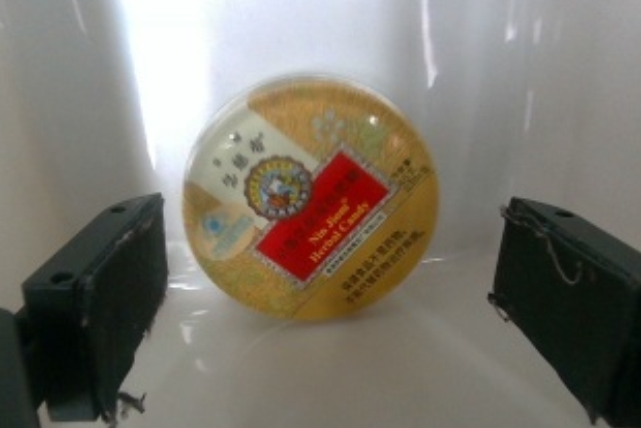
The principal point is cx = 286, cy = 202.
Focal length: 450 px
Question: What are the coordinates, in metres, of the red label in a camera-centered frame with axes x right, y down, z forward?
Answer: (0.004, 0.011, 0.124)

